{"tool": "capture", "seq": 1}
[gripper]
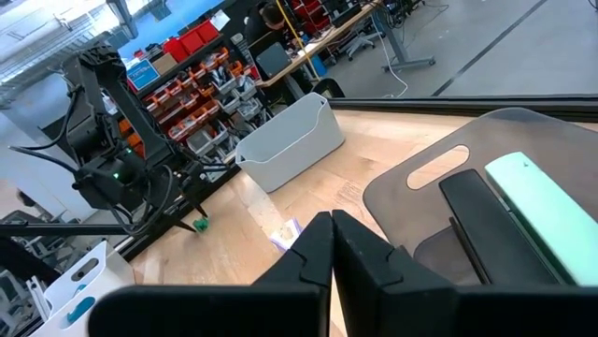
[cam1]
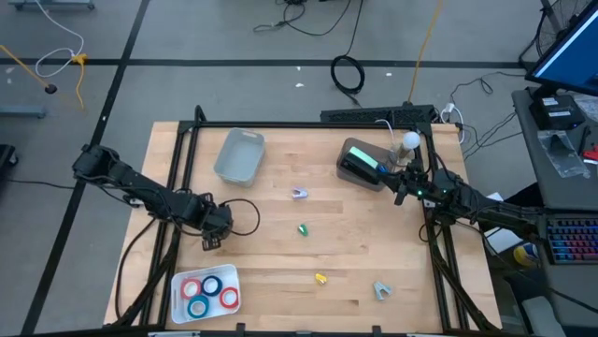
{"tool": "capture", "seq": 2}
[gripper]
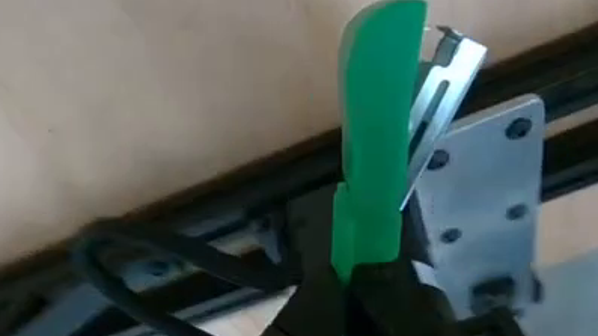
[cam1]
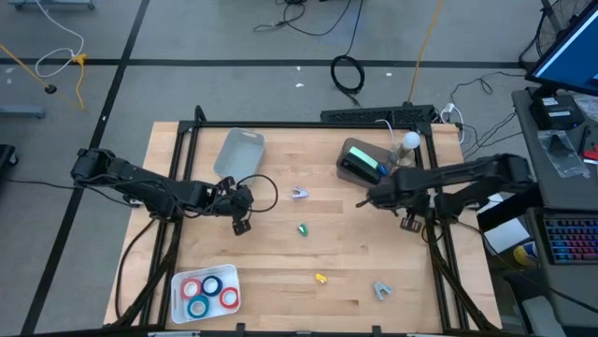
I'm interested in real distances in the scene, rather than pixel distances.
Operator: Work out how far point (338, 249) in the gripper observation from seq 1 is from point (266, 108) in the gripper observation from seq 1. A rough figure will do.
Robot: 240cm
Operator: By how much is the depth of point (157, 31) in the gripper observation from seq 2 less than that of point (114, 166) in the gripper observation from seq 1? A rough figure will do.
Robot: 34cm
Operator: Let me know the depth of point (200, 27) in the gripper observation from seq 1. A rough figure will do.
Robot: 210cm
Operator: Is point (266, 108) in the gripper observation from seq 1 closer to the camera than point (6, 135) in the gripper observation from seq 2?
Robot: no
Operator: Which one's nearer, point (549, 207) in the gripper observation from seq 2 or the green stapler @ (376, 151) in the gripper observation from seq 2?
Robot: the green stapler @ (376, 151) in the gripper observation from seq 2
